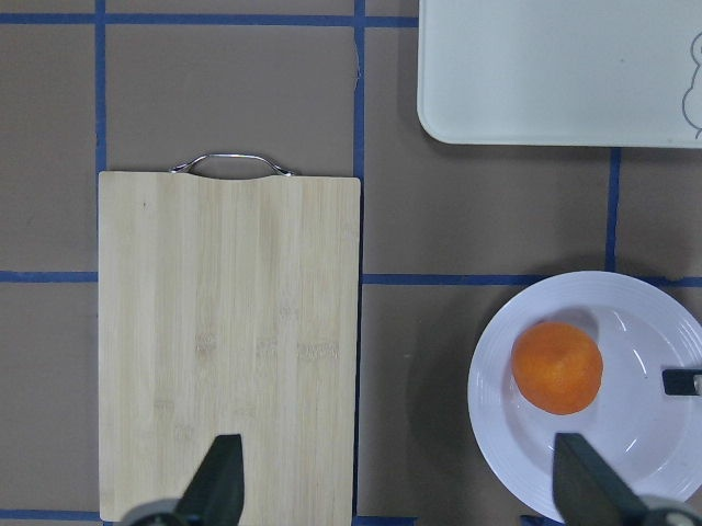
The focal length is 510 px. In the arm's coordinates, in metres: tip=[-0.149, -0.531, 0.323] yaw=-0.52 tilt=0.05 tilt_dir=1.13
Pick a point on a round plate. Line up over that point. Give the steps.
Round plate: at (644, 430)
Spot straight below the gripper: (368, 305)
Error right in the image ≈ 0.264 m
Error up in the image ≈ -0.121 m
Image right, in the arm's axes = (cos(yaw), sin(yaw)) = (cos(-0.52), sin(-0.52)) = (0.868, -0.497)
Image up, in the arm's axes = (-sin(yaw), cos(yaw)) = (0.497, 0.868)
Move = error right × image right + error up × image up = 0.264 × (0.868, -0.497) + (-0.121) × (0.497, 0.868) = (0.169, -0.236) m
Target = tip + move = (-0.149, -0.531) + (0.169, -0.236) = (0.020, -0.767) m
Distance to move = √(0.169² + (-0.236)²) = 0.290 m
Lined up already (within 0.02 m)? 0.290 ≥ 0.02, so no
